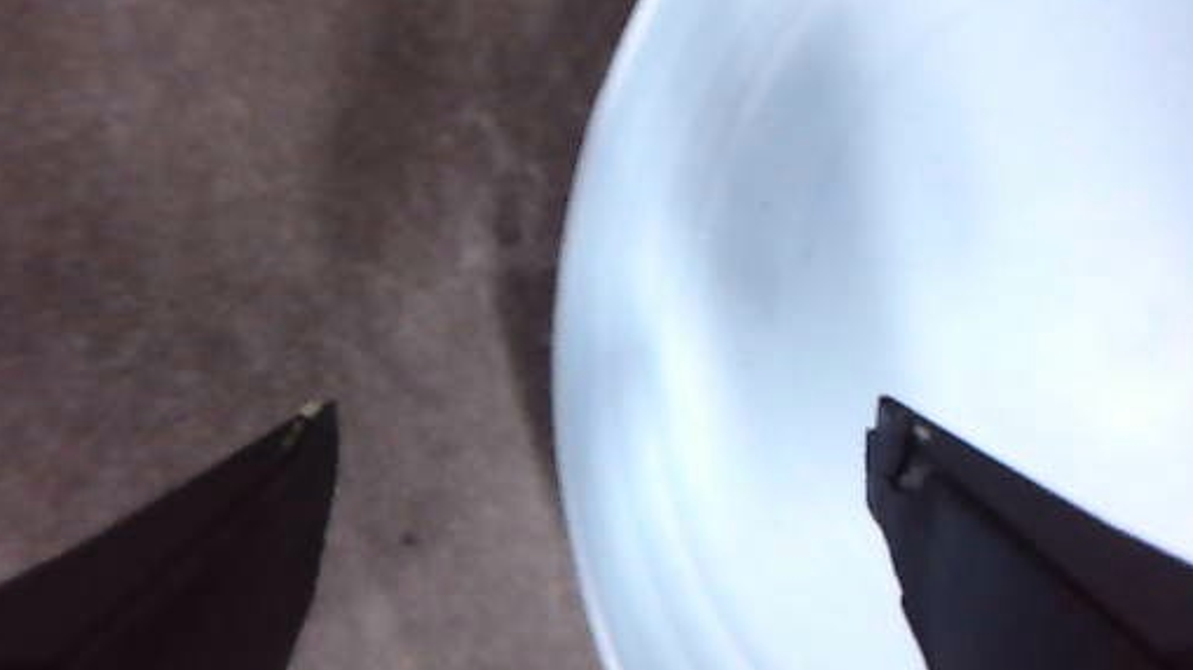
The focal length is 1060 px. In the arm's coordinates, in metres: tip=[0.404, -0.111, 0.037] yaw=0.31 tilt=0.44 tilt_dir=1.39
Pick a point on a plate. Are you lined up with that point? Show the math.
Plate: pixel (964, 132)
Where the gripper would land: (584, 422)
Error right in the picture ≈ 0.066 m
Error up in the picture ≈ 0.042 m
Picture right, in the arm's axes = (cos(yaw), sin(yaw)) = (cos(0.31), sin(0.31)) = (0.952, 0.305)
Picture up, in the arm's axes = (-sin(yaw), cos(yaw)) = (-0.305, 0.952)
Move = error right × picture right + error up × picture up = 0.066 × (0.952, 0.305) + 0.042 × (-0.305, 0.952) = (0.050, 0.060) m
New position = tip + move = (0.404, -0.111) + (0.050, 0.060) = (0.454, -0.051) m
Distance to move = √(0.050² + 0.060²) = 0.078 m
Lined up (within 0.02 m)? 0.078 ≥ 0.02, so no
